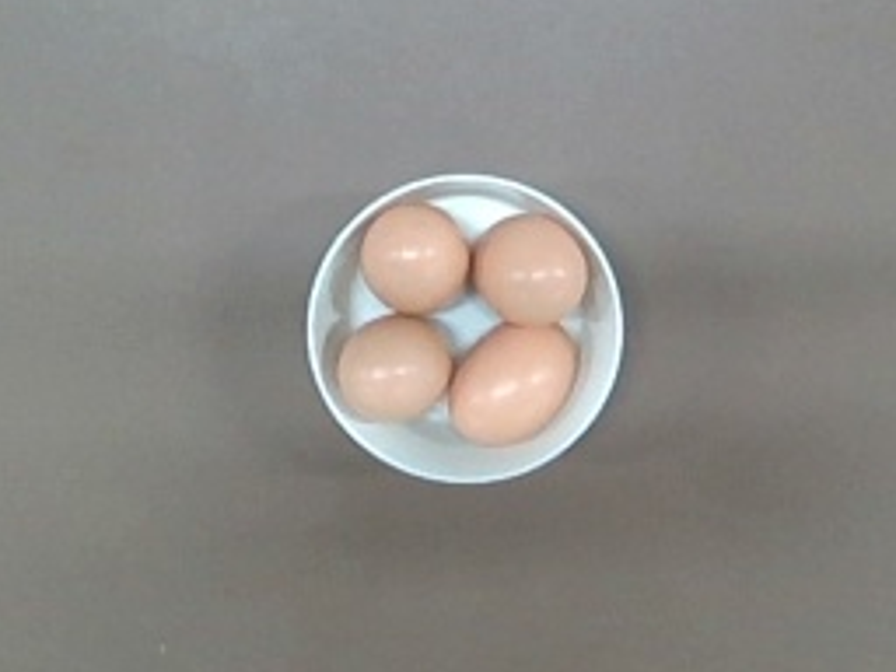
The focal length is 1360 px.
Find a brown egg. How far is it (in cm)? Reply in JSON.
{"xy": [512, 386], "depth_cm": 51.1}
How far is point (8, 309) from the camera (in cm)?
55.4
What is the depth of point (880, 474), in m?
0.567
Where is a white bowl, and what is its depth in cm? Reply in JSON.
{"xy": [425, 446], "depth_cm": 52.4}
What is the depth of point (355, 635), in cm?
57.6
